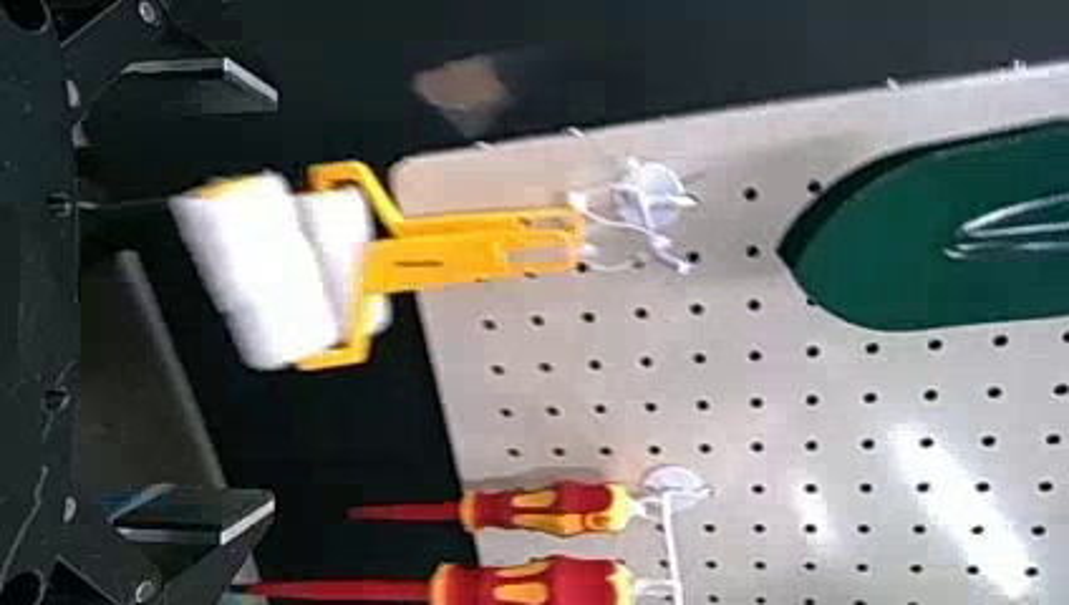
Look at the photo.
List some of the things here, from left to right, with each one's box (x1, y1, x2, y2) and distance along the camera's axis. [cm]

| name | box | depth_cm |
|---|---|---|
| yellow paint roller | [169, 161, 585, 371] | 23.5 |
| red yellow screwdriver | [348, 481, 643, 537] | 31.0 |
| white pegboard | [393, 66, 1069, 605] | 30.5 |
| white plastic hook | [567, 156, 696, 275] | 27.0 |
| white plastic hook | [635, 466, 711, 605] | 32.7 |
| green plastic object | [779, 121, 1069, 330] | 17.0 |

